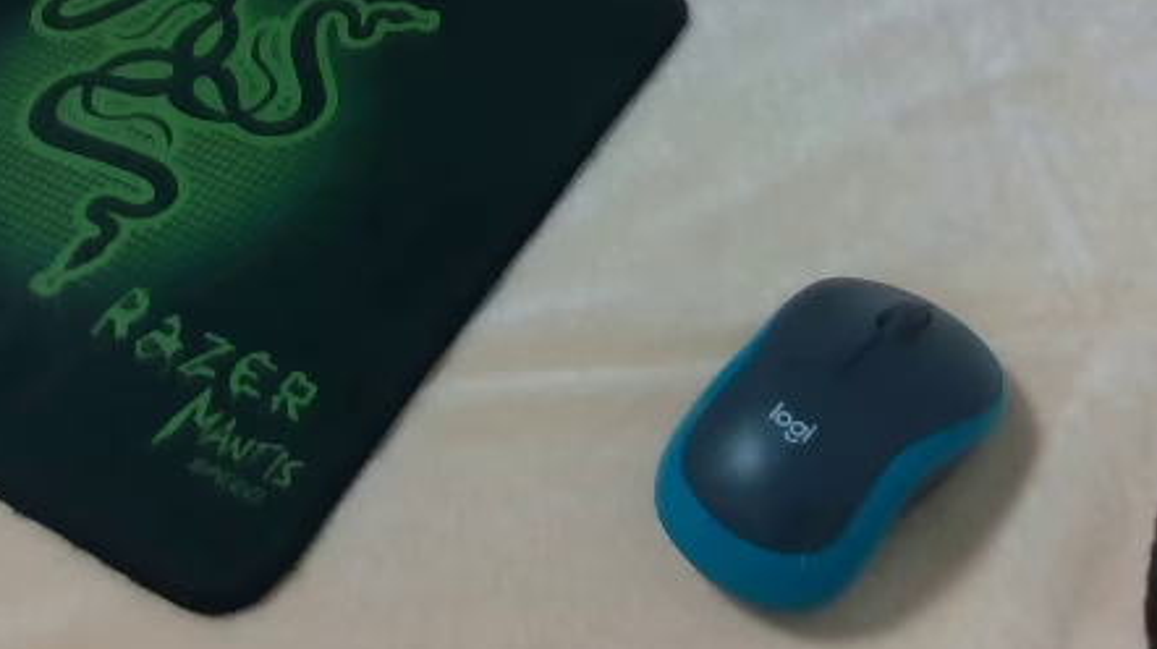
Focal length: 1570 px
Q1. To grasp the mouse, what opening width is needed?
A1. around 52 mm

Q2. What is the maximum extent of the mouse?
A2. around 90 mm

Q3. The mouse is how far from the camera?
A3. around 366 mm

